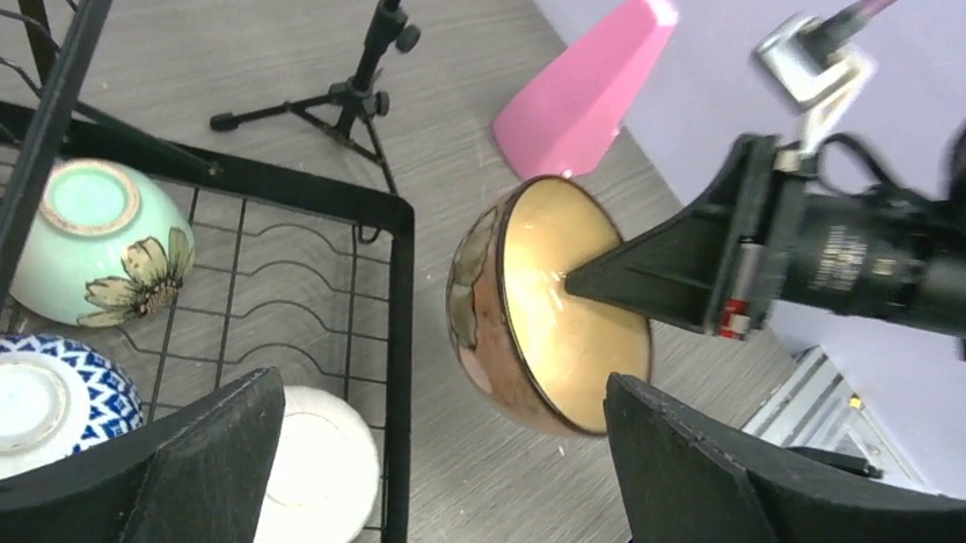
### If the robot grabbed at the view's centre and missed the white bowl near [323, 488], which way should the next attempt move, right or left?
left

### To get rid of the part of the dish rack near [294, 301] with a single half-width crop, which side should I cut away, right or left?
left

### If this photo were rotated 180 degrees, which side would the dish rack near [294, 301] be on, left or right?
right

